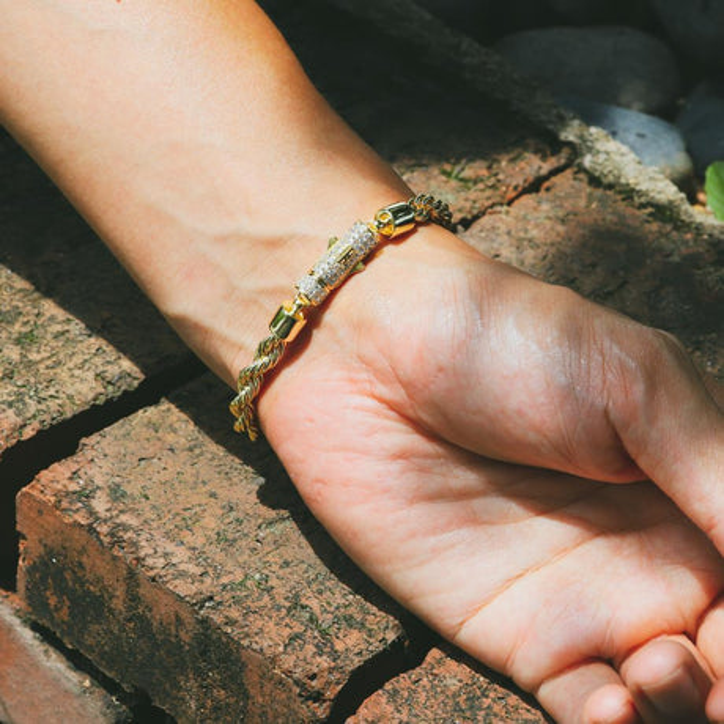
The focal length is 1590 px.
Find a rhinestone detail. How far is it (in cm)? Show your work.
Location: (337, 263)
Edges: (304, 296), (370, 229)
Span in the image = √((370 − 304)² + (296 − 229)²) = 94 px
Real span ≈ 2.1 cm
Distance from the camera = focal length × real span ÷ span in the image = 1590 × 2.1 ÷ 94 = 35.5 cm
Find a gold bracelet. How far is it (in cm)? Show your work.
Location: (323, 285)
Edges: (232, 411), (421, 194)
Span in the image = √((421 − 232)² + (411 − 194)²) = 288 px
Real span ≈ 6.4 cm
Distance from the camera = focal length × real span ÷ span in the image = 1590 × 6.4 ÷ 288 = 35.3 cm
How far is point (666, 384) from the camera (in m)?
0.312
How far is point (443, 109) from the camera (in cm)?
47.7
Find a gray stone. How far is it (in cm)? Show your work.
Location: (598, 65)
Edges: (496, 44), (679, 81)
Span in the image = √((679 − 496)² + (81 − 44)²) = 187 px
Real span ≈ 6.6 cm
Distance from the camera = focal length × real span ÷ span in the image = 1590 × 6.6 ÷ 187 = 56.1 cm
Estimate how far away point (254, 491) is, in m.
0.362
